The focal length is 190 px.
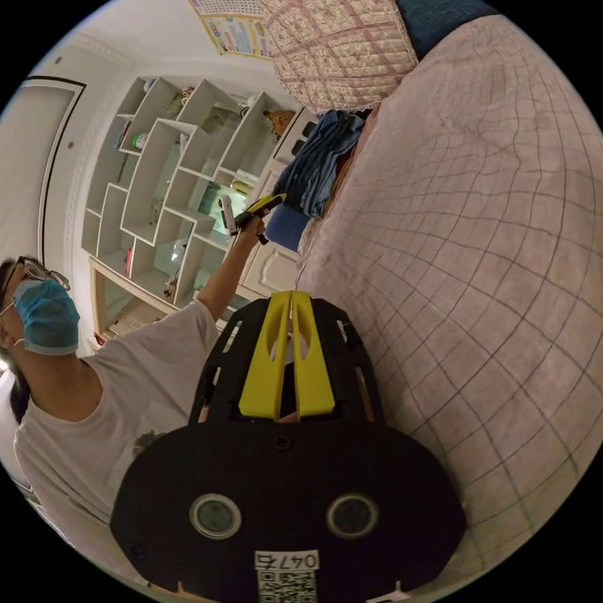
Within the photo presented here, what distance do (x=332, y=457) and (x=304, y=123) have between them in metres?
2.310

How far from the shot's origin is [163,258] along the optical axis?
8.683ft

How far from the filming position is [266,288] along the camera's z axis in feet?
7.279

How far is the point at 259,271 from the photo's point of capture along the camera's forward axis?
2137 mm

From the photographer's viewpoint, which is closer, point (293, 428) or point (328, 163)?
point (293, 428)

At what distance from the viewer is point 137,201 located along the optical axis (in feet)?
5.704

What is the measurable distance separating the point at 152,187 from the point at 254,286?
6.591ft

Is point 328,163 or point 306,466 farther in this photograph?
point 328,163

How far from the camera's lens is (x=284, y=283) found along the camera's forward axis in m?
2.193

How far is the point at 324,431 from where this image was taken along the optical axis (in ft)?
0.162

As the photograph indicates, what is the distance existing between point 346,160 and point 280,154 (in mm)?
1125

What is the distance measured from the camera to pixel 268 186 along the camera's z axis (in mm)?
1703

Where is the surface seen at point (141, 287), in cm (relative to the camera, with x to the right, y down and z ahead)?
(-243.0, -19.3, 232.2)

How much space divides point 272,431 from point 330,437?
1.7cm

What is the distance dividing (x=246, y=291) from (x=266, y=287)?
252 mm

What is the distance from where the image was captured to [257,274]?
215.1 centimetres

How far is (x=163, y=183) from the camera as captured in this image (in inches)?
77.93

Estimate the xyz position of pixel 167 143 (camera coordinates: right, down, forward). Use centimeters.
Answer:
(-167.3, -195.4, 153.9)

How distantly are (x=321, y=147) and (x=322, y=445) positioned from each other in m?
1.153

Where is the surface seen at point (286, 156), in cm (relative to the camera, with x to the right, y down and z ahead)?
(-15.1, -145.2, 160.9)
